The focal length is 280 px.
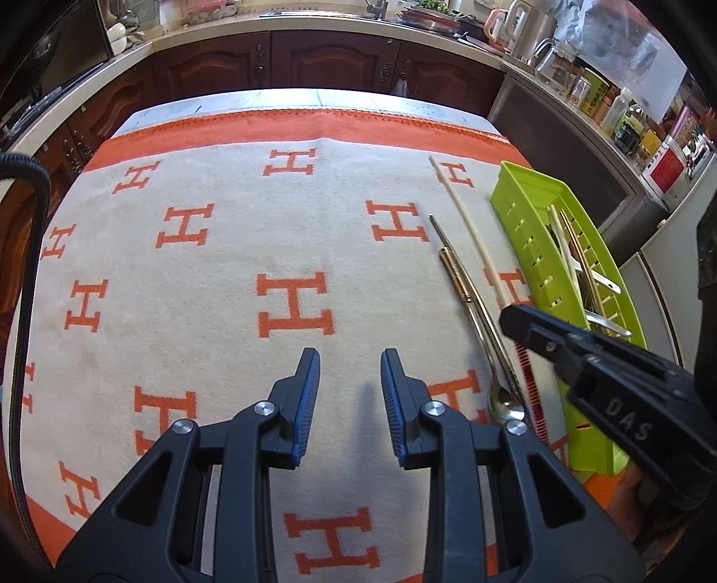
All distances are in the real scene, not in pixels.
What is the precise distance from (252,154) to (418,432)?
0.900 ft

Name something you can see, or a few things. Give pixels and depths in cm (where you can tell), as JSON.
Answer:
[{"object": "cluttered kitchen counter", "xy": [596, 89]}, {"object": "black cable", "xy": [27, 269]}, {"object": "orange-and-cream H-pattern cloth", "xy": [223, 251], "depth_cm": 18.4}, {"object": "tray", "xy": [515, 215], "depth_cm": 22.4}]

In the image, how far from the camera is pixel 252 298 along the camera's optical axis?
170 millimetres

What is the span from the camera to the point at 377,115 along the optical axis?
0.32 m

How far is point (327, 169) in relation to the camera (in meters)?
0.25

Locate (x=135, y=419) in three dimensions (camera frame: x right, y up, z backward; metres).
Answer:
(-0.133, -0.085, -0.113)

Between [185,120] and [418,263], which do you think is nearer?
[418,263]

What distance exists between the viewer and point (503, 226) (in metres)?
0.25

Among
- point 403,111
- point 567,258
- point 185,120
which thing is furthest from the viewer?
point 403,111

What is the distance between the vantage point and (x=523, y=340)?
0.12 m

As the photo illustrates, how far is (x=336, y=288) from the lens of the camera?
0.598ft

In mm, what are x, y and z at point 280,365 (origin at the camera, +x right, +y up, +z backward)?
(-41, -49, -150)

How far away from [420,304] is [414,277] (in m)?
0.02

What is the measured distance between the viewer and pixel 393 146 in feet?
0.95

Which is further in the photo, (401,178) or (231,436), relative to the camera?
(401,178)

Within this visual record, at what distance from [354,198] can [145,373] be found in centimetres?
20.9

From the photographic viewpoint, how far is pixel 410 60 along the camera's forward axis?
62.3 centimetres

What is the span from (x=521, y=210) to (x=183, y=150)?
1.175 feet
